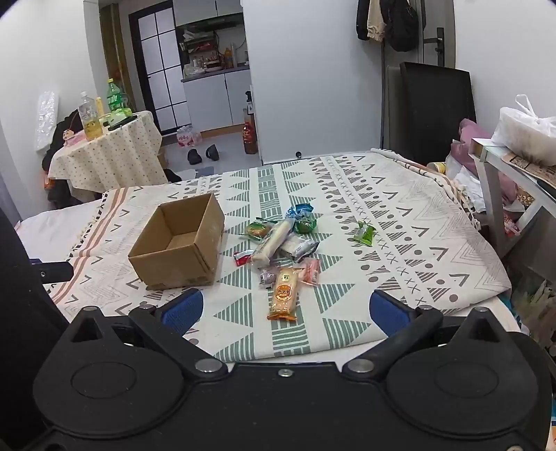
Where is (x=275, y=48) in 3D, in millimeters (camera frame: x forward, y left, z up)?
(1406, 62, 1184)

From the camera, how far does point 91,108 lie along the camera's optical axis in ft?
2.610

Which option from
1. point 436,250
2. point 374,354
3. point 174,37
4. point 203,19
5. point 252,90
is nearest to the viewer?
point 374,354

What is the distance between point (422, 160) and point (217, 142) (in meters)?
2.333

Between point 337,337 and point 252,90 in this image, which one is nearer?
point 337,337

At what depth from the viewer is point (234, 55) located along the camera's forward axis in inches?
106.68

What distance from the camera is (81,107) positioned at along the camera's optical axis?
2.495 ft

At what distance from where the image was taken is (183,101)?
303.0cm

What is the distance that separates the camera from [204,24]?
220.9cm

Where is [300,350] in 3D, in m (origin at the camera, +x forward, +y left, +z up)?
(0.364, -0.023, -0.187)

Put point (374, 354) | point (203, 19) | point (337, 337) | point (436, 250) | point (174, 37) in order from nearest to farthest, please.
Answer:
1. point (374, 354)
2. point (337, 337)
3. point (436, 250)
4. point (203, 19)
5. point (174, 37)

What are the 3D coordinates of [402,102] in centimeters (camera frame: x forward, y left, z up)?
(83.3, -44.9, 48.0)

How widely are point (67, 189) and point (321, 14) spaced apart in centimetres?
194.6

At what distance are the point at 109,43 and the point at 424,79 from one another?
12.231ft

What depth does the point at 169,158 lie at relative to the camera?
8.221 ft

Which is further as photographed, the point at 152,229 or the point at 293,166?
the point at 293,166

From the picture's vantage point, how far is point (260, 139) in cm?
184.0

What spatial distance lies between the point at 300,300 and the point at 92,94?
2.026m

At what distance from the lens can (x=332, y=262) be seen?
0.511 metres

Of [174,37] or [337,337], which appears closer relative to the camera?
[337,337]

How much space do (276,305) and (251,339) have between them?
70 millimetres

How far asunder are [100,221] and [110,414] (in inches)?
38.78

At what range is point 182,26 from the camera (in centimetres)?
224.3
